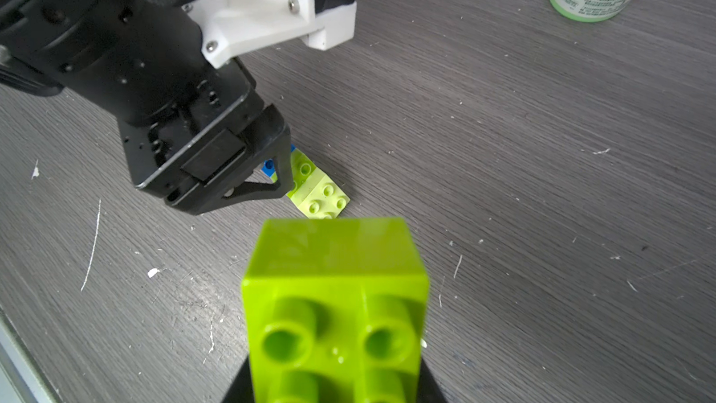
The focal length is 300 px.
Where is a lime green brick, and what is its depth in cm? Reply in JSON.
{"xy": [333, 311], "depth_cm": 5.8}
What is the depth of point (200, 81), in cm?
13.4
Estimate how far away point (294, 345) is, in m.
0.06
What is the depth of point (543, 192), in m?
0.22
